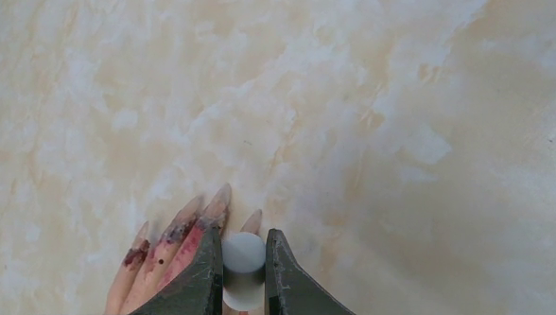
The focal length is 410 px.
<question>Range to point (x=8, y=81), in cm? Number only.</question>
<answer>35.2</answer>
<question>in the picture how much farther away point (x=443, y=70) is than point (x=197, y=292)
Report lengths in cm. Number only.</question>
<answer>8.1</answer>
<question>Is it the case that the grey-white cap at (x=244, y=253) is closer to the camera than point (x=73, y=184)? (Y/N)</question>
<answer>Y.</answer>
<question>Estimate how far from the lens point (x=342, y=254) is. Report lengths in cm. Number only.</question>
<answer>17.7</answer>
